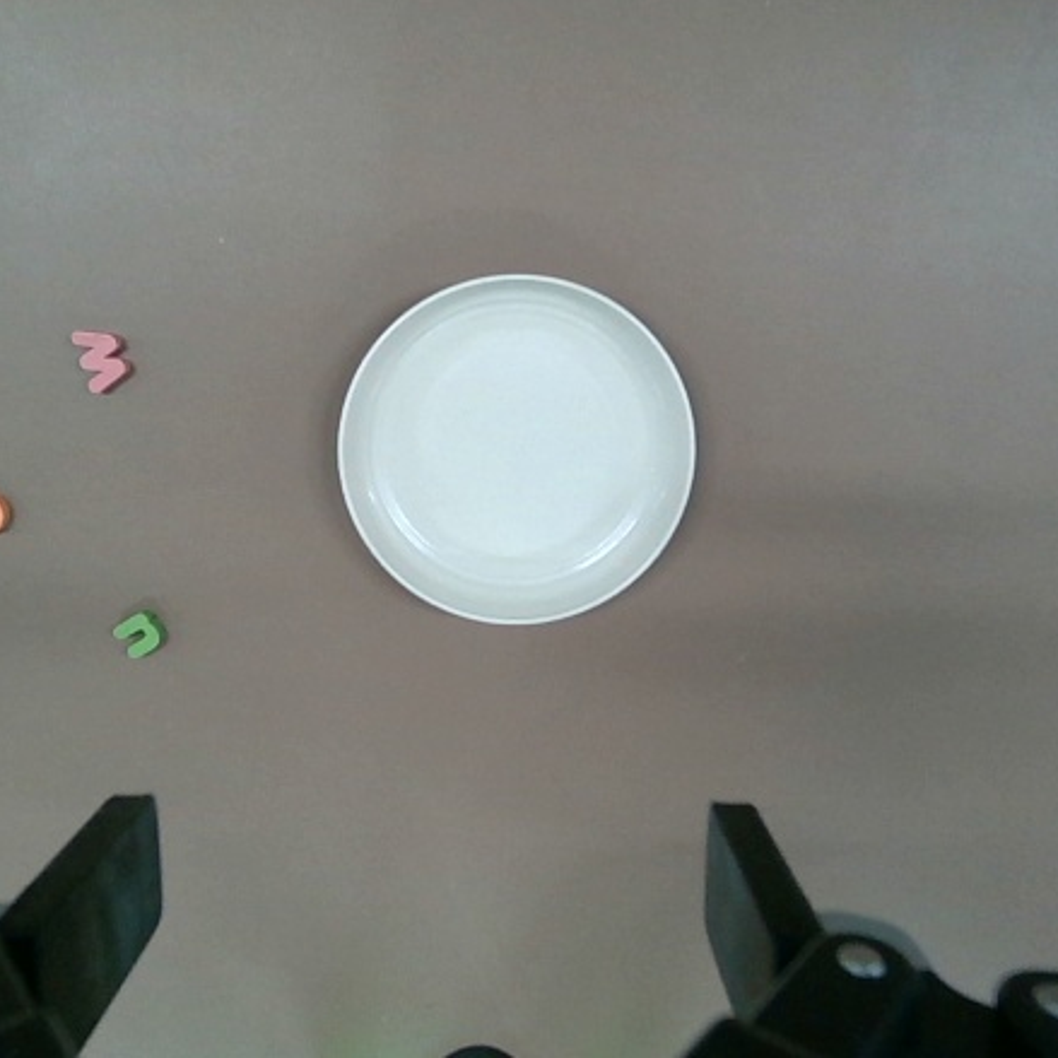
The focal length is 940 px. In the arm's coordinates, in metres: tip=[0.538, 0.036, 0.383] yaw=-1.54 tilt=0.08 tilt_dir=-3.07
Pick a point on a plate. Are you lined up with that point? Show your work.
Plate: at (514, 449)
Spot straight below the gripper: (474, 457)
Error right in the image ≈ 0.023 m
Error up in the image ≈ 0.004 m
Image right, in the arm's axes = (cos(yaw), sin(yaw)) = (cos(-1.54), sin(-1.54)) = (0.031, -1.000)
Image up, in the arm's axes = (-sin(yaw), cos(yaw)) = (1.000, 0.031)
Move = error right × image right + error up × image up = 0.023 × (0.031, -1.000) + 0.004 × (1.000, 0.031) = (0.005, -0.023) m
New position = tip + move = (0.538, 0.036) + (0.005, -0.023) = (0.543, 0.013) m
Length of the move = √(0.005² + (-0.023)²) = 0.024 m
Lined up (within 0.02 m)? 0.024 ≥ 0.02, so no
